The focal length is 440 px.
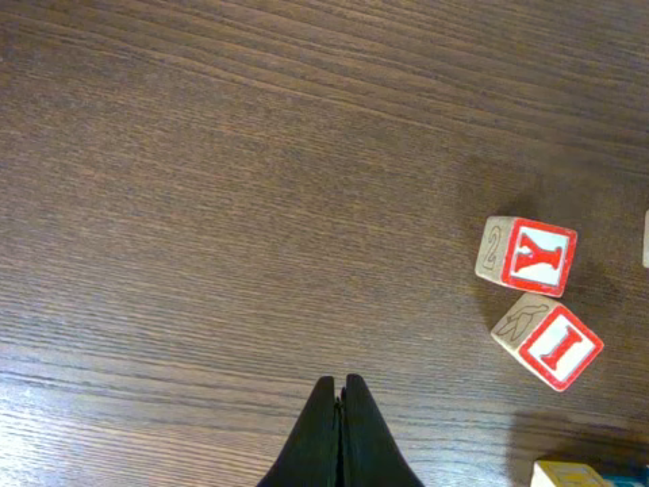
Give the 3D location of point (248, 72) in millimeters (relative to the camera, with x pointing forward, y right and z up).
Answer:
(210, -36, 81)

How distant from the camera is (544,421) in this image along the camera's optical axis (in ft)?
0.726

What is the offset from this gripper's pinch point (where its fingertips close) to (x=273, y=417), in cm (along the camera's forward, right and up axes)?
(12.4, -2.9, -5.3)

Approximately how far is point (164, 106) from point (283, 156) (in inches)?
2.38

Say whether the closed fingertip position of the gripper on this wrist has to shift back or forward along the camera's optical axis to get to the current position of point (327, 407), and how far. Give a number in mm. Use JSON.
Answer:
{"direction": "back", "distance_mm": 18}

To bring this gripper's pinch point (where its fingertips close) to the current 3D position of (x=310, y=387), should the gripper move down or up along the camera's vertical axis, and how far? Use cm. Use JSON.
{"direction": "down", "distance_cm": 3.8}

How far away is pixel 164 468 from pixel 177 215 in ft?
0.413

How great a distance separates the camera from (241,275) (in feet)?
0.706

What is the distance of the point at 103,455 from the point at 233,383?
73 mm

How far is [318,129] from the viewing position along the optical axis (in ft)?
0.694

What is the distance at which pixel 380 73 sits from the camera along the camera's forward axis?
0.210 metres

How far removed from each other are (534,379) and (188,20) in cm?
24.5

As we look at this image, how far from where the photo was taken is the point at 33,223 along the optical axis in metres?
0.213

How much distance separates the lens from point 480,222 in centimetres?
21.5

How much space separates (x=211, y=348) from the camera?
217 millimetres

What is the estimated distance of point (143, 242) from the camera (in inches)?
8.41

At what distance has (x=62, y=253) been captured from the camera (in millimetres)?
214

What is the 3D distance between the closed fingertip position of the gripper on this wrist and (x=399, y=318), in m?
0.127

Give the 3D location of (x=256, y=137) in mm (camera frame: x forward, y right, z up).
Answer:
(211, -32, 51)

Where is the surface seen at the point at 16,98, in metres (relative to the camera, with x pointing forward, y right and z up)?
(0.209, -0.143, 0.068)

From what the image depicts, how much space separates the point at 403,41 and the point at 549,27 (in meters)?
0.073

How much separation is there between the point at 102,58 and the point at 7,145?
6.0 centimetres
